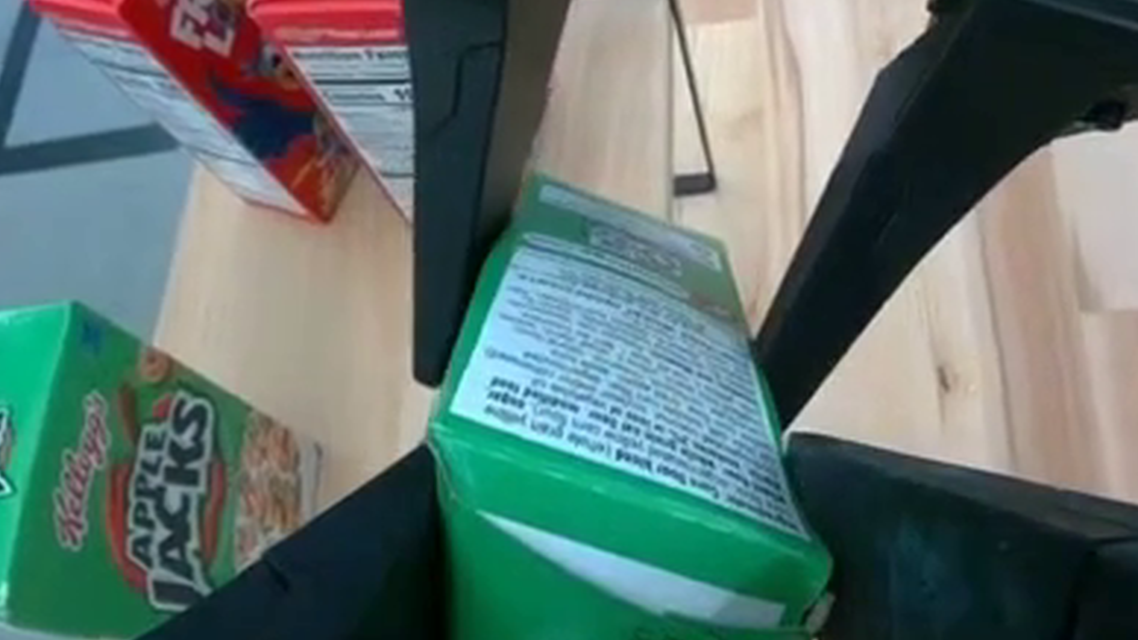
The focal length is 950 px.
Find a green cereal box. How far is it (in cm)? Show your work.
Pixel: (634, 600)
Endpoints: (444, 507), (801, 521)
Size in pixels = sqrt((801 - 444)^2 + (521 - 507)^2) = 357 px
Actual size ≈ 3.5 cm
Distance from the camera = focal length * actual size / size in pixels = 950 * 3.5 / 357 = 9.3 cm
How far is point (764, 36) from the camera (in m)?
0.522
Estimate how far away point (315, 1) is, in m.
0.239
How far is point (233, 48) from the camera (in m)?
0.300
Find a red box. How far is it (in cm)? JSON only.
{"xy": [329, 13], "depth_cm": 23.8}
